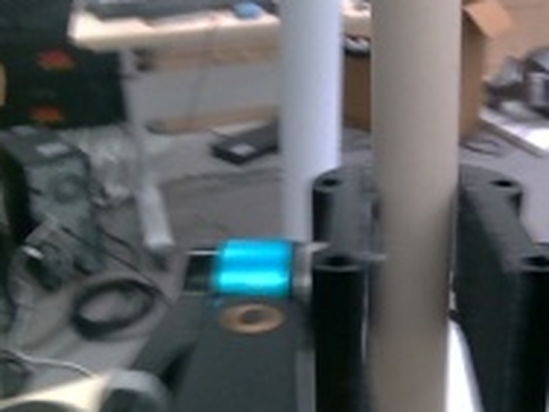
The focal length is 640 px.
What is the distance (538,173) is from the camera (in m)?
2.156

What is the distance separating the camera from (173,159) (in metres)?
2.394

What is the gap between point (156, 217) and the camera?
190.9 centimetres

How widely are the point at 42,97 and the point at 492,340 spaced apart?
2.741m

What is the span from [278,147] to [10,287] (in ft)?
3.691

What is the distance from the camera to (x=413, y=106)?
0.300 ft

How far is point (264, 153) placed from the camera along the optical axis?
2.371 m

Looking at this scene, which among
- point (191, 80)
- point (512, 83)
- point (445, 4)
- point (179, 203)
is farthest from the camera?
point (512, 83)

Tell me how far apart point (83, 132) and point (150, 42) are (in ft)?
4.378

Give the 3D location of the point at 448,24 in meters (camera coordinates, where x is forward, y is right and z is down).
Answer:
(0.092, 0.026, -0.027)

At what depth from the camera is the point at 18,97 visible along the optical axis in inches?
102.29

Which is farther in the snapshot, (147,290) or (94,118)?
(94,118)

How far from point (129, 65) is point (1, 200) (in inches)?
19.85

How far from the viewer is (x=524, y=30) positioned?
9.600 feet

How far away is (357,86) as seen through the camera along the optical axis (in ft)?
8.090

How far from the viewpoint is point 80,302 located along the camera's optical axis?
1.631 meters

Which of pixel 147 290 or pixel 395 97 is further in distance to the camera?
pixel 147 290

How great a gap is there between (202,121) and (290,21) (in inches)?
94.49

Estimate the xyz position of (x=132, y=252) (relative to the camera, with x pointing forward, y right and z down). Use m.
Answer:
(1.842, -0.389, 0.129)

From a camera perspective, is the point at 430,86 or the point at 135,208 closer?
the point at 430,86

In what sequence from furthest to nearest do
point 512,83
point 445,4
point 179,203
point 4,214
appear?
point 512,83, point 179,203, point 4,214, point 445,4

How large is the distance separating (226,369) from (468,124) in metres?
2.503

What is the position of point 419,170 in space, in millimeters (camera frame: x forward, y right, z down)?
(91, 21, -5)
